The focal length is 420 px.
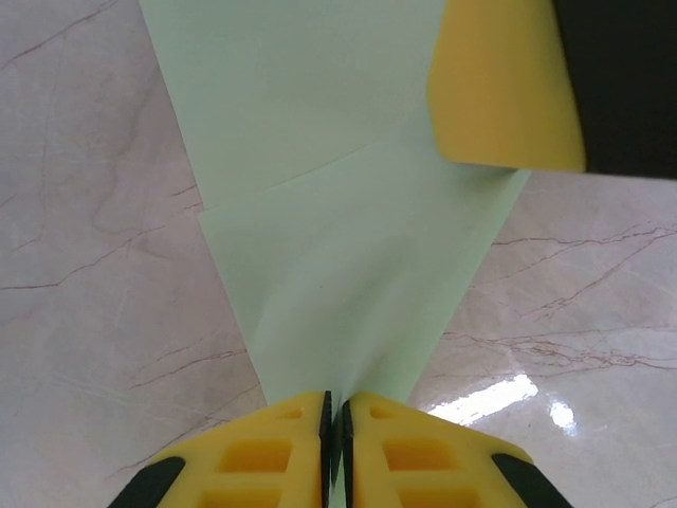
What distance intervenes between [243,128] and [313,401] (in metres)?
0.067

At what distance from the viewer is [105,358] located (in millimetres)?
104

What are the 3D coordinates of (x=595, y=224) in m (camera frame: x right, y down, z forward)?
(0.070, -0.008, 0.110)

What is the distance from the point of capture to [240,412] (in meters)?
0.106

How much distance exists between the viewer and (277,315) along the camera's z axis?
4.16 inches

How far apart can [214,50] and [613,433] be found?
145mm

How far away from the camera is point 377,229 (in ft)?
0.347

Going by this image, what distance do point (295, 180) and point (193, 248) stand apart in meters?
0.031

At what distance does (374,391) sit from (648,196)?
0.295 feet

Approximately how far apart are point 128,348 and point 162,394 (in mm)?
14

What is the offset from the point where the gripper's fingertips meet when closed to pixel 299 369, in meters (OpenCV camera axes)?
(-0.009, -0.006, 0.014)

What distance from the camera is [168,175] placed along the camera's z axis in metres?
0.103

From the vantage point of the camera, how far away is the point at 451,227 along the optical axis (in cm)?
10.8

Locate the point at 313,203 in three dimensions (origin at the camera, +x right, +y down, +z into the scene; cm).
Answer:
(-0.5, -1.3, 10.5)

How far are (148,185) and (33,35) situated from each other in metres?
0.046

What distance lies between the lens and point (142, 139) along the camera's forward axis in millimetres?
103

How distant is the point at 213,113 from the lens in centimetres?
10.3

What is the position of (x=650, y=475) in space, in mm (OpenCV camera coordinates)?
(87, 60, 113)

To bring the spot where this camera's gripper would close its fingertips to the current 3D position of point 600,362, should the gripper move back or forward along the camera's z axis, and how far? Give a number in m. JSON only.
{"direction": "forward", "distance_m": 0.018}

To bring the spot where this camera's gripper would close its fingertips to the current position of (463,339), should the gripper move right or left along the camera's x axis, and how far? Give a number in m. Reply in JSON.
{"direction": "right", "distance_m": 0.034}

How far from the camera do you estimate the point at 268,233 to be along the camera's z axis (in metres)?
0.105

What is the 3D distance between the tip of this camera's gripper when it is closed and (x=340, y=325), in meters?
0.022
